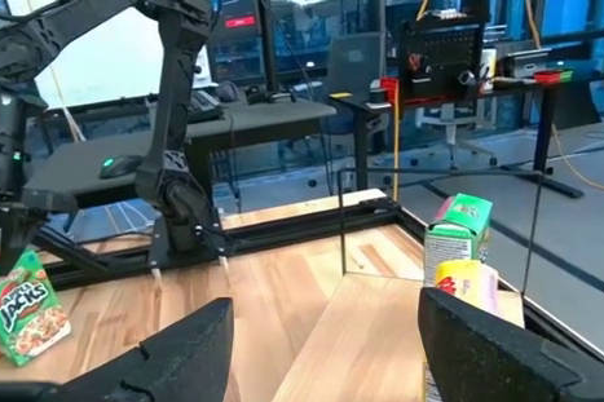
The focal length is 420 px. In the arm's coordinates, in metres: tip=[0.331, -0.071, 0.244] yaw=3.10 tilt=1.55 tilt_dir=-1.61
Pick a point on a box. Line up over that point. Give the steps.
Box: at (457, 234)
Going straight down, the gripper lands: below the picture
Gap right in the picture ≈ 0.116 m
Gap up in the picture ≈ 0.215 m
Picture right, in the arm's axes = (cos(yaw), sin(yaw)) = (cos(3.10), sin(3.10)) = (-0.999, 0.042)
Picture up, in the arm's axes = (-sin(yaw), cos(yaw)) = (-0.042, -0.999)
Move = gap right · picture right + gap up · picture up = 0.116 · (-0.999, 0.042) + 0.215 · (-0.042, -0.999) = (-0.125, -0.210) m
Target = tip + move = (0.331, -0.071) + (-0.125, -0.210) = (0.206, -0.281) m
Distance to move = √((-0.125)² + (-0.210)²) = 0.244 m
Already lined up (within 0.02 m)? 0.244 ≥ 0.02, so no
